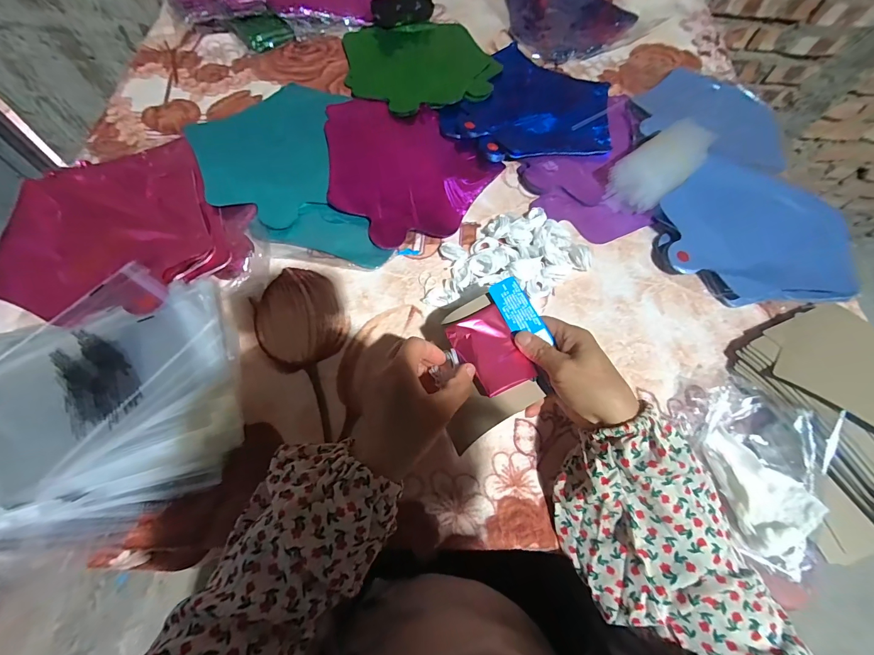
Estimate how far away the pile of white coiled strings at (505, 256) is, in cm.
43.8
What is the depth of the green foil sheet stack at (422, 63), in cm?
59.5
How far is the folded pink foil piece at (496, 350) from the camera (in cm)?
34.3
